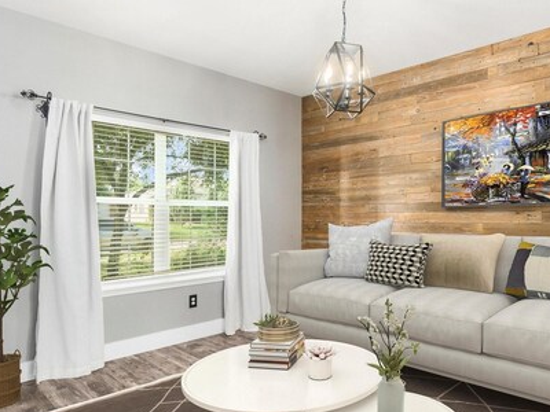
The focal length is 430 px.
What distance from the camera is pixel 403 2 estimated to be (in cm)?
275

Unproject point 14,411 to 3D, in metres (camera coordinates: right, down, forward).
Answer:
(-1.45, 1.17, 2.56)

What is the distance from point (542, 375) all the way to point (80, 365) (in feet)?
9.63

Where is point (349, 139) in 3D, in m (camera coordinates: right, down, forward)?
(0.78, -0.67, 4.33)

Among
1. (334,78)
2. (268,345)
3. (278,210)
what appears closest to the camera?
(268,345)

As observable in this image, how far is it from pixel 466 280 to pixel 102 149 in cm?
291

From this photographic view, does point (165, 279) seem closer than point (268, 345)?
No

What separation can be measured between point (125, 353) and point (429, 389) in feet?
7.69

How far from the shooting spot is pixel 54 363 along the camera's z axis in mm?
3048

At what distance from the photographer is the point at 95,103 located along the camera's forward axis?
3469mm

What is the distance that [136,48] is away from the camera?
146 inches

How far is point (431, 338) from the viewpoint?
2365 millimetres

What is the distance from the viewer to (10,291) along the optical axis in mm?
3041

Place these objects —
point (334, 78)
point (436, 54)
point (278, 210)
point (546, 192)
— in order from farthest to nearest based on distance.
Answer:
point (278, 210) > point (436, 54) > point (546, 192) > point (334, 78)

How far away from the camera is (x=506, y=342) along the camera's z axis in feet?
6.64

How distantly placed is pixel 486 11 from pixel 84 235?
3185 mm

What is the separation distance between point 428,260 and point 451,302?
58cm

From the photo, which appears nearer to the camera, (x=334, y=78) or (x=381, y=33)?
(x=334, y=78)

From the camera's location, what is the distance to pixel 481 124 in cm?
324

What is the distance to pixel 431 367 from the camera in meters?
2.38

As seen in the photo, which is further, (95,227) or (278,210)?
(278,210)

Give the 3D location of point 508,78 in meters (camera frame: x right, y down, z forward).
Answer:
(1.79, -0.98, 3.13)

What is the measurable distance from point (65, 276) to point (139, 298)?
25.4 inches
